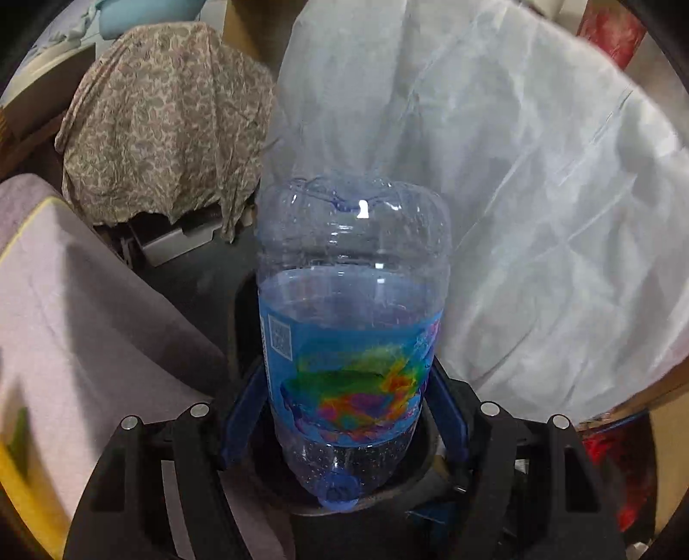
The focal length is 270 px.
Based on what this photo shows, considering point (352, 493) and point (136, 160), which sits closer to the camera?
point (352, 493)

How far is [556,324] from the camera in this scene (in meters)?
0.193

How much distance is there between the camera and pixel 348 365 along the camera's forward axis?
7.7 centimetres

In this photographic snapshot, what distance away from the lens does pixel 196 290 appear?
0.810m

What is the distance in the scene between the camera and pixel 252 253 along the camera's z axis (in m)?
0.899

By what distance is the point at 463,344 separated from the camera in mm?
276

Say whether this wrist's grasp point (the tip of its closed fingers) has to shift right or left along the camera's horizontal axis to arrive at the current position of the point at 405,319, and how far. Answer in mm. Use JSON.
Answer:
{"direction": "right", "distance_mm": 19}

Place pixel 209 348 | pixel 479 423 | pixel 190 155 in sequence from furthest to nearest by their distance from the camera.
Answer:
pixel 190 155 > pixel 209 348 > pixel 479 423

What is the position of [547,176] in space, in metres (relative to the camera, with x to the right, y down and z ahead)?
(0.174, -0.097, 0.163)

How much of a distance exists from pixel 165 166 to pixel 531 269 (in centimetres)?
72.7

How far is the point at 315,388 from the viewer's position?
0.261 ft

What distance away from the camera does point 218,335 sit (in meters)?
0.764

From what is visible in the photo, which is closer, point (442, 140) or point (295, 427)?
point (295, 427)

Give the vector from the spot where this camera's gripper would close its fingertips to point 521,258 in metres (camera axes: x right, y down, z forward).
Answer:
(0.163, -0.063, 0.074)

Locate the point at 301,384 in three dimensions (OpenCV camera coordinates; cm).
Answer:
(-1.4, 3.1, 8.1)

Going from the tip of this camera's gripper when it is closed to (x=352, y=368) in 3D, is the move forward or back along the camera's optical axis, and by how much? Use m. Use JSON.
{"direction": "back", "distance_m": 0.053}

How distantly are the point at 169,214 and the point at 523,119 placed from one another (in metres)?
0.750

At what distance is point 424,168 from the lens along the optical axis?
0.261 metres

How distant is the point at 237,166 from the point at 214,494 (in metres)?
0.794

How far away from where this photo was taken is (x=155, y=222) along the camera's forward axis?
661 mm

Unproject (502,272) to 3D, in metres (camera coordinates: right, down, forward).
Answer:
(0.150, -0.016, 0.221)

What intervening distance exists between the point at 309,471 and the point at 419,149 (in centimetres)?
29.9

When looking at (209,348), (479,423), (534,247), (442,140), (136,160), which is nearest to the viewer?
(479,423)

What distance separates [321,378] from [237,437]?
0.116 ft

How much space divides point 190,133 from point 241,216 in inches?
16.16

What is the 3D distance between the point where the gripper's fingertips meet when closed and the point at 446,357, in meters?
0.214
